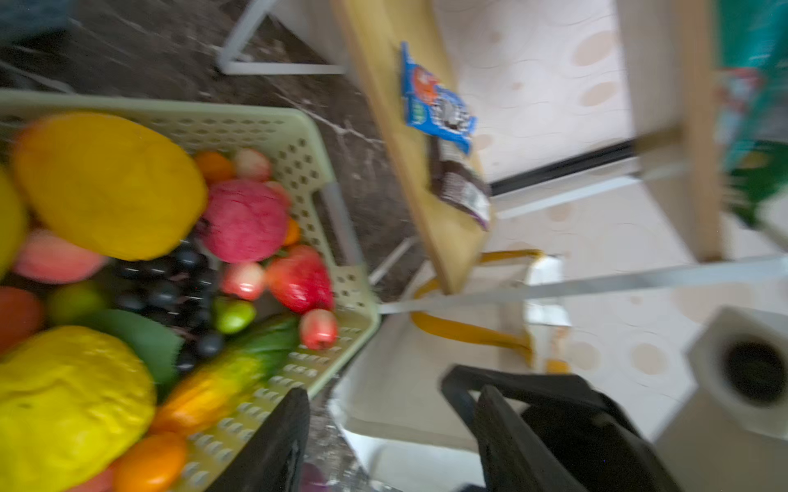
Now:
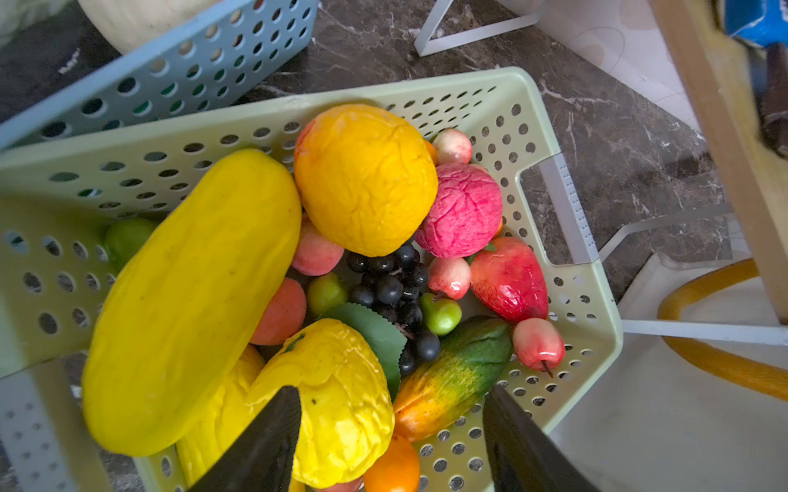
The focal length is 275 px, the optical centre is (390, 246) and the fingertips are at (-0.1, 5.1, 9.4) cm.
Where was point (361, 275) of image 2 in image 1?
[132, 282]
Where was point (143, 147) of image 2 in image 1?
out of view
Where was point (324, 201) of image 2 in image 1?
[54, 204]
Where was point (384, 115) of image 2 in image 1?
[138, 129]
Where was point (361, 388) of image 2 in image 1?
[101, 385]
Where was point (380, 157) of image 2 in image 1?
[124, 168]
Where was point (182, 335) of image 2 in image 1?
out of view
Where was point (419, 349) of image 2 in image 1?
[198, 347]
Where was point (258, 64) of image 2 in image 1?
out of view
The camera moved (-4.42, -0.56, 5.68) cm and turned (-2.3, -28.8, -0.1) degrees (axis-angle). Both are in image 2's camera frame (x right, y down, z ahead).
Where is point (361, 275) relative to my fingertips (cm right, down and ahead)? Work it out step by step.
In image 1: (132, 282)
Lens distortion: small
Corrected for the turn = (132, 282) rotated by (2.3, 28.8, 0.1) degrees = (320, 263)
Disparity in x = 320 - 361 = -41 px
Pixels from centre = 320 - 390 = -70 px
Depth = (focal length · move right - pixels from centre · move ahead) / disparity = (275 · (-4.42) - (-70) · 5.68) / (-41) = (-1215.5 - (-397.6)) / (-41) = -817.9 / (-41) = 19.9 cm
Right of the camera = (x - centre x) · depth / focal length = (361 - 390) · 19.9 / 275 = -2.1 cm
Down from the camera = (y - centre y) · depth / focal length = (275 - 246) · 19.9 / 275 = 2.1 cm
From the fingertips = (right, down, depth) - fingertips = (-2.1, 2.1, 19.9) - (-0.1, 5.1, 9.4) = (-2.0, -3.0, 10.5) cm
Would closing now pinch that exact spot? no
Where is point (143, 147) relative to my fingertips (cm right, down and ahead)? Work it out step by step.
In image 1: out of view, so can't triangulate
Depth by eye ≈ 10.9 cm
Right of the camera ≈ -9.8 cm
Down from the camera ≈ -3.7 cm
From the fingertips = (right, down, depth) - fingertips = (-9.8, -3.7, 10.9) - (-0.1, 5.1, 9.4) = (-9.7, -8.8, 1.5) cm
Would closing now pinch that exact spot? no
